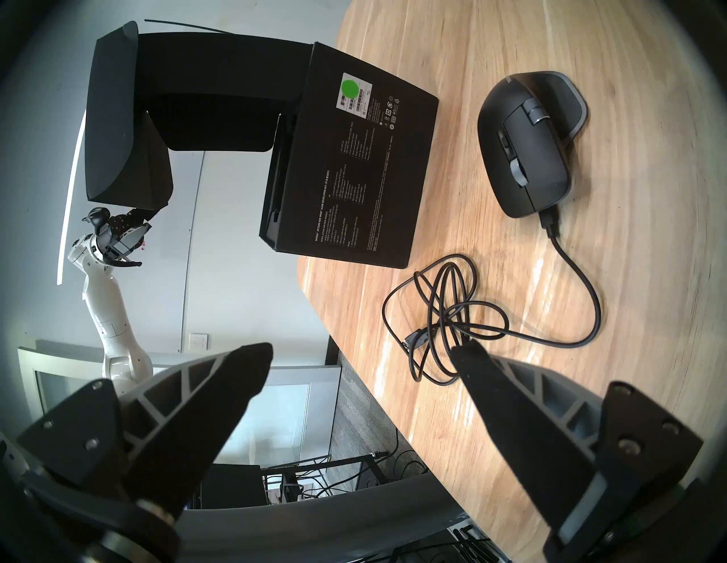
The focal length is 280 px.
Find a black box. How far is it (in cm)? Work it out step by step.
Position in the image: (352, 155)
Endpoints: (330, 258), (367, 63)
Apparent span = √((367 − 330)² + (258 − 63)²) = 198 px
True span ≈ 20.7 cm
Depth = focal length × true span / apparent span = 280 × 20.7 / 198 = 29.3 cm
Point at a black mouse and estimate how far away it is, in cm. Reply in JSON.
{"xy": [534, 114], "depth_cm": 15.4}
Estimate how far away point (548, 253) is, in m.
0.180
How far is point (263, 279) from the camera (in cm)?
205.4
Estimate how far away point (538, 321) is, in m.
0.181
